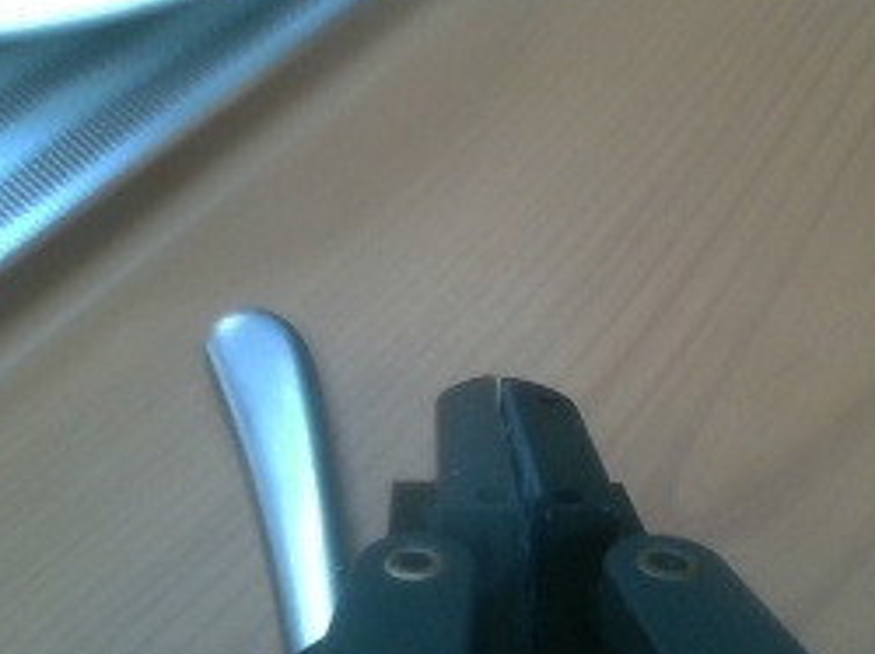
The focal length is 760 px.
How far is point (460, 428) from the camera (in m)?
0.092
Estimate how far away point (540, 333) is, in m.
0.150
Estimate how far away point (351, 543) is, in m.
0.132
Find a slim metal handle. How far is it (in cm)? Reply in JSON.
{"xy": [267, 431], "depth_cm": 13.8}
